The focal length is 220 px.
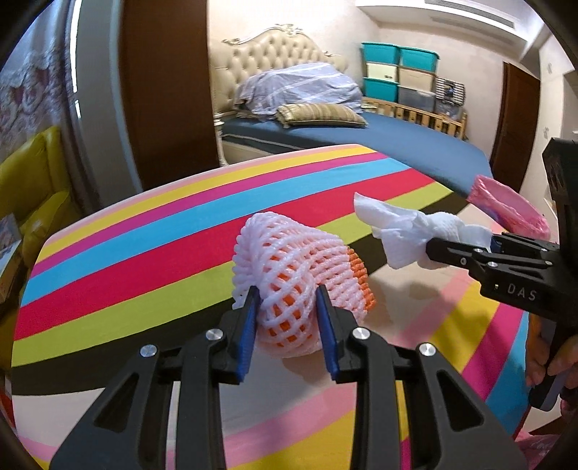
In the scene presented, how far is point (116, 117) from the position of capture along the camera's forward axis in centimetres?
87.7

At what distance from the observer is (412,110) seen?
2.45 meters

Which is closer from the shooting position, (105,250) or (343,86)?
(105,250)

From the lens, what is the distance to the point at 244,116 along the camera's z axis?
1587 millimetres

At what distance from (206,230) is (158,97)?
0.49 m

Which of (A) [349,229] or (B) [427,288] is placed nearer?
(B) [427,288]

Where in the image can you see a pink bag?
[506, 206]

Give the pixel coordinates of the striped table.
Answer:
(145, 235)

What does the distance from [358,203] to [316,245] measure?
8.2 centimetres

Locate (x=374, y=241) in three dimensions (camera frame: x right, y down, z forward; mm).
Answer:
(98, 4, 243)

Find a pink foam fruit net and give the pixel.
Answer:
(293, 264)

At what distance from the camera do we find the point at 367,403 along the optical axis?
4.4 cm

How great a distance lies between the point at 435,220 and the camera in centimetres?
14.9

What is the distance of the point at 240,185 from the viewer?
0.35 m

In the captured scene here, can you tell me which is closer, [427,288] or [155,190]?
[427,288]

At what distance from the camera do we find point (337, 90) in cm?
164.8

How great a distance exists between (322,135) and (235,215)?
3.330 ft

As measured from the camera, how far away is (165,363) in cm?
6.0

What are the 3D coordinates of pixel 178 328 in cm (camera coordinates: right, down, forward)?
(-9.3, 7.6, 16.0)

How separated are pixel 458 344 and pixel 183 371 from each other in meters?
0.21
